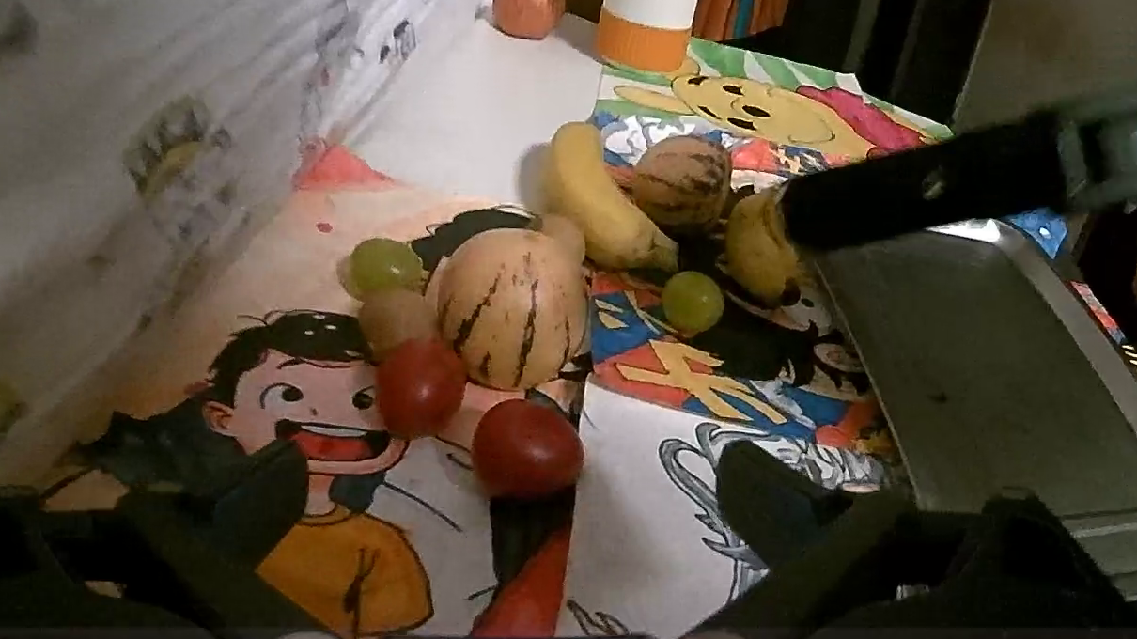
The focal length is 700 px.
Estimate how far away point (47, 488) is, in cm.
15.3
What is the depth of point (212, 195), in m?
0.188
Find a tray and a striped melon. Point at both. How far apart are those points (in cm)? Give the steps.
Tray: at (998, 381), depth: about 27.6 cm
Striped melon: at (512, 300), depth: about 21.6 cm
Offset across the image: about 24.1 cm
Depth offset = 27.6 - 21.6 = 6.0 cm
Straight-line distance = sqrt(offset across the image^2 + depth offset^2) = sqrt(24.1^2 + 6.0^2) = 24.8 cm
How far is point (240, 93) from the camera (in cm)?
18.7
